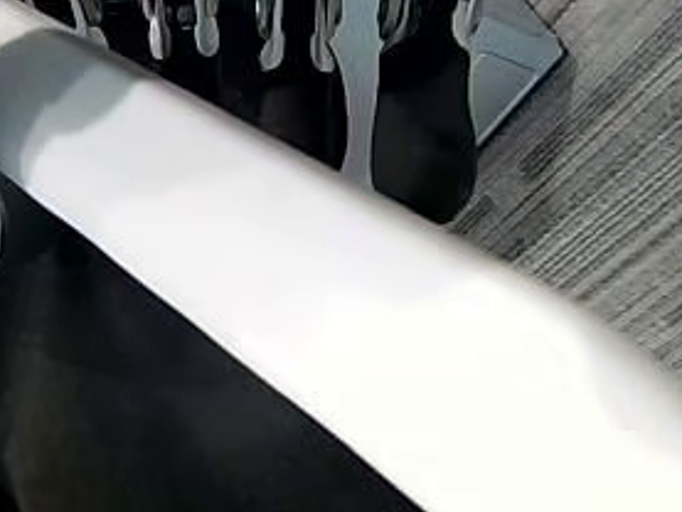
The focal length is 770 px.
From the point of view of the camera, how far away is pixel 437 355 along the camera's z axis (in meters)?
0.07

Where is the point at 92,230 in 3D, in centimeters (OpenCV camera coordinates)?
(-2.7, -0.3, 8.3)

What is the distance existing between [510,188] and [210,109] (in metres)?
0.85

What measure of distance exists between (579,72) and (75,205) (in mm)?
867

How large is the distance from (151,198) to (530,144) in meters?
0.87

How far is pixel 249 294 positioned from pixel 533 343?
0.03 metres

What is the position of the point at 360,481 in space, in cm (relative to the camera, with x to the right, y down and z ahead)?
(0.2, 2.6, 9.1)

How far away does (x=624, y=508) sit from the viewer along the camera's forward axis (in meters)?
0.07

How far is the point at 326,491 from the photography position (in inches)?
3.57

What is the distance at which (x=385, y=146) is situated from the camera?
4.73 inches

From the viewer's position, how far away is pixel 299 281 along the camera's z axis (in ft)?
0.25

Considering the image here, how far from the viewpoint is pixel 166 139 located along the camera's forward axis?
0.08 meters

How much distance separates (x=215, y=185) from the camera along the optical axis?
80 mm

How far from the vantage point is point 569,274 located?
0.87 m

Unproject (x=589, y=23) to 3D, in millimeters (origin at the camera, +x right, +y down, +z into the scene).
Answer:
(265, -252, 878)

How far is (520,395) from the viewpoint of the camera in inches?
2.76
